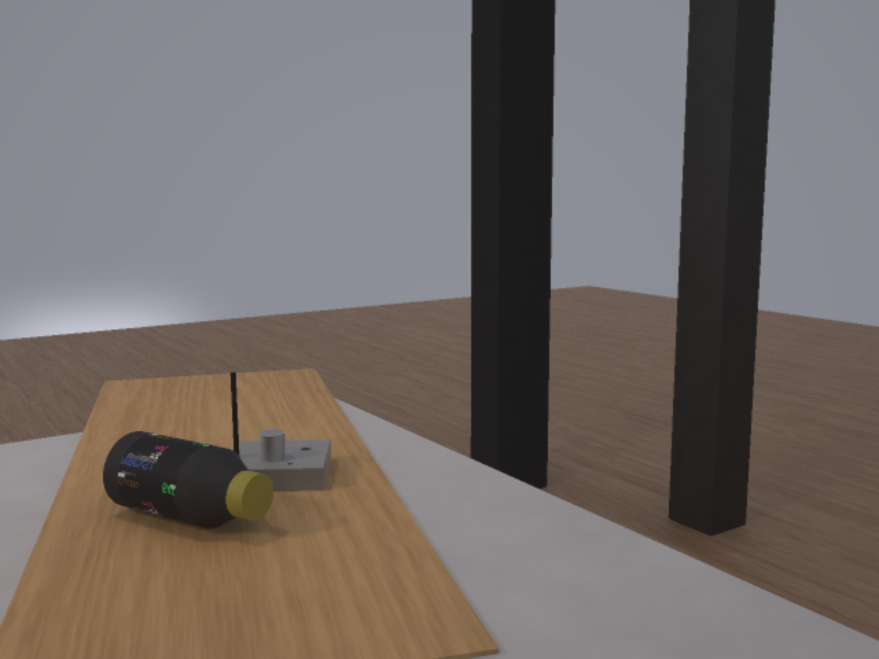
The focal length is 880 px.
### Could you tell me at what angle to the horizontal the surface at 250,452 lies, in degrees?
0

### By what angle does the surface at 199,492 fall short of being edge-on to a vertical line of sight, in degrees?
11

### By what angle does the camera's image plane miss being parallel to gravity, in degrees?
10

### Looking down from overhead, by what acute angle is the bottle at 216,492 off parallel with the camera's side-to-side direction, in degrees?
31

